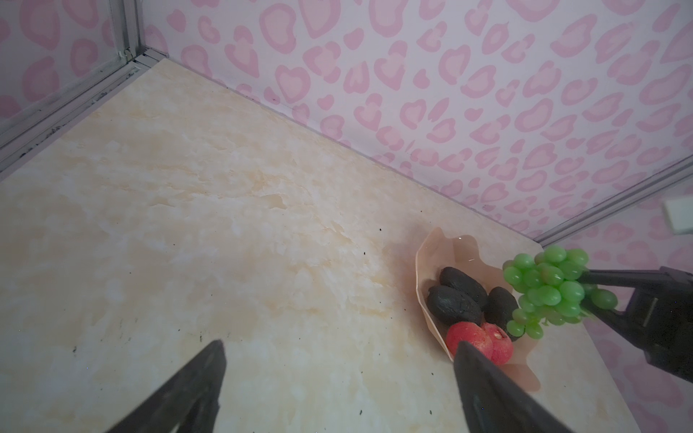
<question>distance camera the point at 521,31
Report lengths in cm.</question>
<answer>43.2cm</answer>
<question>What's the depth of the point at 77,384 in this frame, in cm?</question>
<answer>19.8cm</answer>
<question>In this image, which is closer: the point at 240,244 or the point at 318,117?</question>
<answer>The point at 240,244</answer>
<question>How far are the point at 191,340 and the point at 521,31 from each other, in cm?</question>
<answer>66.5cm</answer>
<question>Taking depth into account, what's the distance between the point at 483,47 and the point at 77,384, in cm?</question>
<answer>69.0cm</answer>
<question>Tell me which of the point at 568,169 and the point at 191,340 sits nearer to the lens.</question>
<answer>The point at 191,340</answer>
